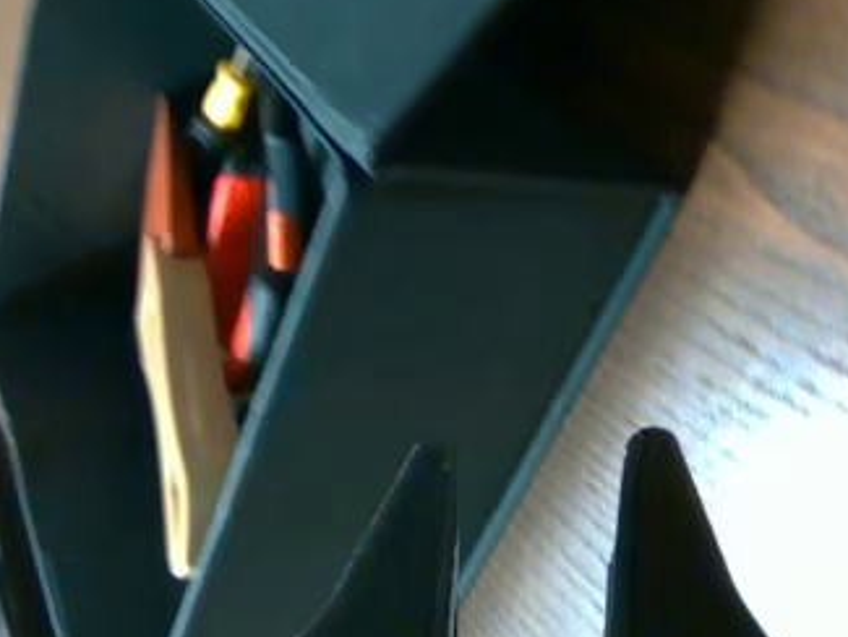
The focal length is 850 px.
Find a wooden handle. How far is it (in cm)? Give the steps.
Pixel: (181, 353)
Opposite edges: (153, 409), (227, 398)
Apparent span = sqrt((227 - 153)^2 + (409 - 398)^2) = 75 px
Actual span ≈ 2.0 cm
Depth = focal length * actual span / apparent span = 850 * 2.0 / 75 = 22.7 cm
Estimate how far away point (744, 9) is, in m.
0.167
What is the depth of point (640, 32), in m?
0.186
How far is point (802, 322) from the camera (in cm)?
15.6
